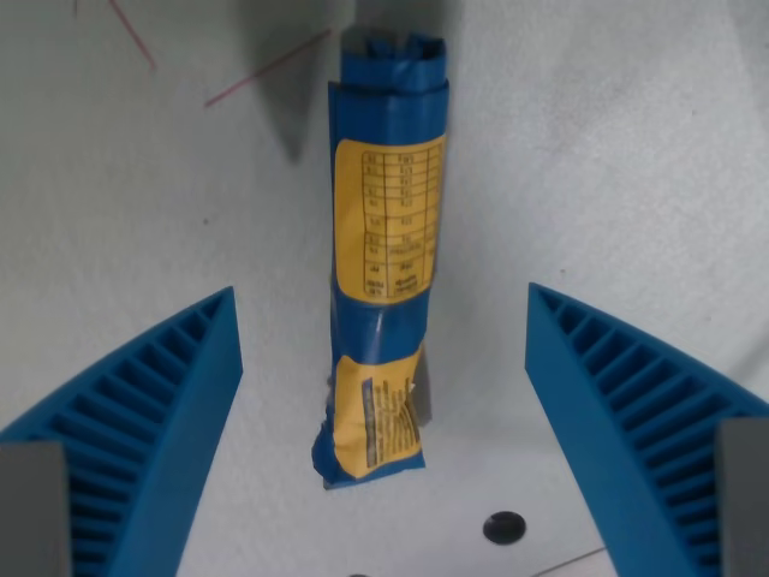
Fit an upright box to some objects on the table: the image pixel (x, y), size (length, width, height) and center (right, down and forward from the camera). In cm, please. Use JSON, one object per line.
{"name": "blue and yellow wrapper", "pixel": [388, 106], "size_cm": [14.8, 3.7, 3.7], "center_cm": [-0.3, -0.3, 23.6]}

